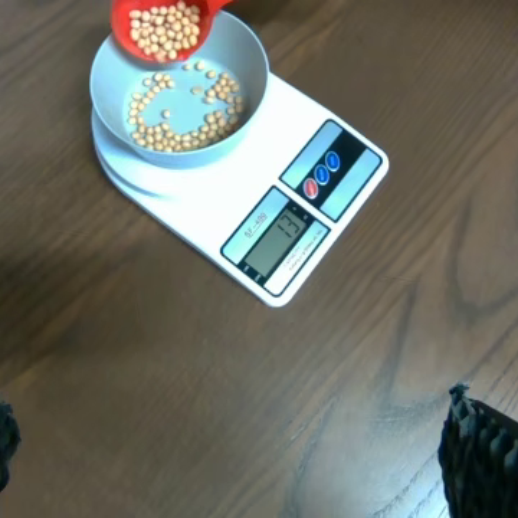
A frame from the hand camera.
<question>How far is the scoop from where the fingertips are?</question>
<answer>29.5 cm</answer>
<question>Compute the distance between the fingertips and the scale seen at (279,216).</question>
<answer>26.3 cm</answer>
